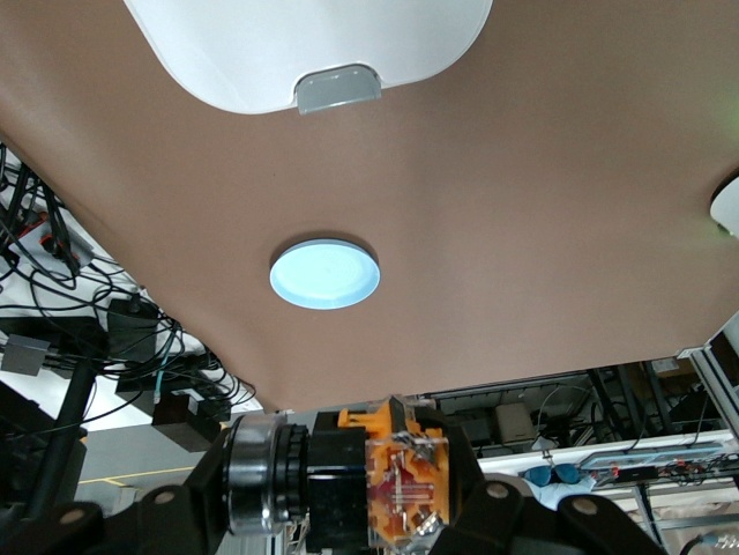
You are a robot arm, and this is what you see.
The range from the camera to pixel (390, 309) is 35.5 in.
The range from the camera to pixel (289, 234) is 27.4 in.
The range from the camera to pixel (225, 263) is 29.2 in.
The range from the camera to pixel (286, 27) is 11.9 in.
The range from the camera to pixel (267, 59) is 12.6 in.
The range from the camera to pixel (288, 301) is 33.5 in.
